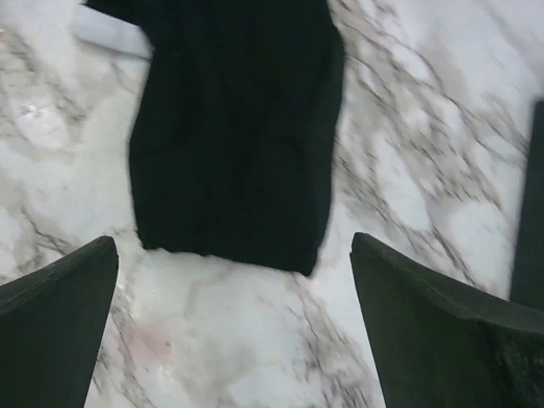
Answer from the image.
Input: How far ahead, along the approach direction, is the black fabric at [233, 135] from the gripper fingers?
Output: Looks like 11.0 cm.
